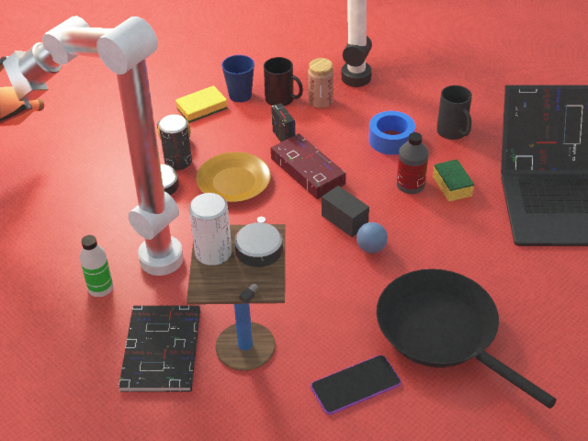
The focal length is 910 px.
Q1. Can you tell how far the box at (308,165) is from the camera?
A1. Approx. 2.13 metres

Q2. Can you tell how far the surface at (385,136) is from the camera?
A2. Approx. 2.18 metres

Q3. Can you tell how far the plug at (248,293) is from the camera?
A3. Approx. 1.56 metres

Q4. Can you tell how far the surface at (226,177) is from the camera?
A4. Approx. 2.15 metres

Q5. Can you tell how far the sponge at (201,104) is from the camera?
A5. Approx. 2.31 metres

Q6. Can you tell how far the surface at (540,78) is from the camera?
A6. Approx. 2.42 metres

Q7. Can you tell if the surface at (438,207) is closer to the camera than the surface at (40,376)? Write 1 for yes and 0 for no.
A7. 0

